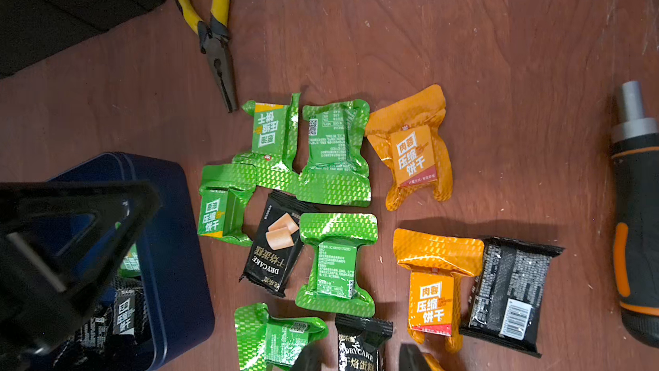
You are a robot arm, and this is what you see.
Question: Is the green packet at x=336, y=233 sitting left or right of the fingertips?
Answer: Left

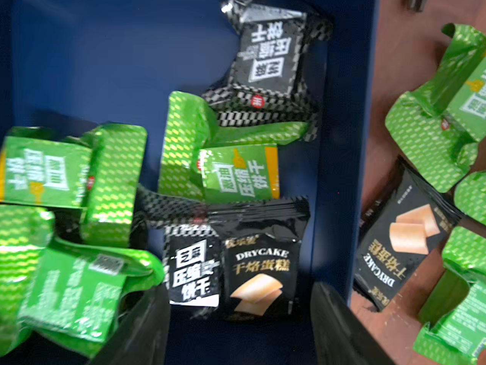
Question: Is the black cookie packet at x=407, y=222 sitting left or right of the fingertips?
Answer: Right

